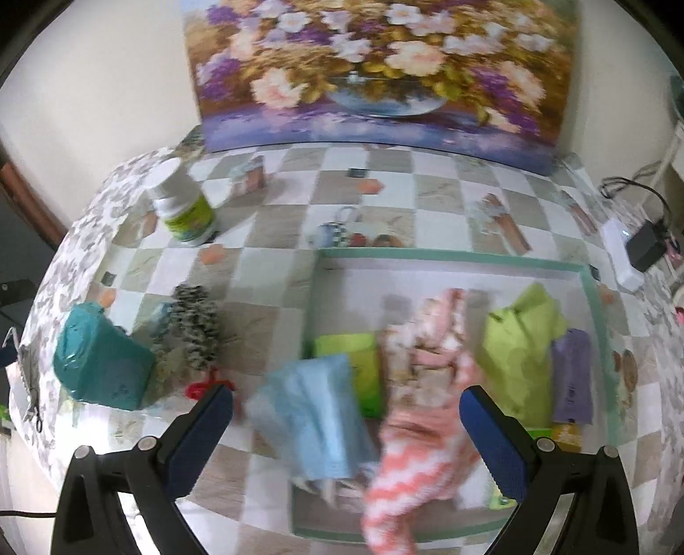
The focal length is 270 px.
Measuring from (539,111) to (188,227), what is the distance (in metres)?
0.510

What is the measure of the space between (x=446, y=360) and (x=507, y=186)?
0.290 m

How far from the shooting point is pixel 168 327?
0.246 metres

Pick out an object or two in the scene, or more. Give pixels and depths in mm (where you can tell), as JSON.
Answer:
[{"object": "white-capped green bottle", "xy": [184, 206], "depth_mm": 251}, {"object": "pink patterned cloth", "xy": [432, 344], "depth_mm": 178}, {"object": "orange-and-white zigzag cloth", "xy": [410, 472], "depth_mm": 117}, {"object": "lime cloth", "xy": [523, 344], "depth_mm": 180}, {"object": "green-rimmed tray", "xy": [450, 258], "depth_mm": 235}, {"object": "flower painting", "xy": [383, 69]}]

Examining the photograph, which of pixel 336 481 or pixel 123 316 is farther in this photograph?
pixel 123 316

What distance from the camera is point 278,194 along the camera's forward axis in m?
0.333

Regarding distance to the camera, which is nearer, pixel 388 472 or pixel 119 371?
pixel 388 472

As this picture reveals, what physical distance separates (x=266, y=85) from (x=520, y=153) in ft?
1.336

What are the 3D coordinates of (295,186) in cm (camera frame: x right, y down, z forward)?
(-6.0, -11.8, 33.7)

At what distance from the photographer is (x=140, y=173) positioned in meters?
0.444

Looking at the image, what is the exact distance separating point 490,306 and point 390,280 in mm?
100

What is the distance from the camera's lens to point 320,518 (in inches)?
5.71

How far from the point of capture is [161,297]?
0.267m

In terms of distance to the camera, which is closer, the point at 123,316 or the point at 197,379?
the point at 197,379

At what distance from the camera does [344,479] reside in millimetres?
136

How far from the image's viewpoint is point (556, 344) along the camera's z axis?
0.192 metres

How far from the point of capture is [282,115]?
368mm

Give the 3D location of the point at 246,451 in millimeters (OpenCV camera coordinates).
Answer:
(-80, 140, 180)
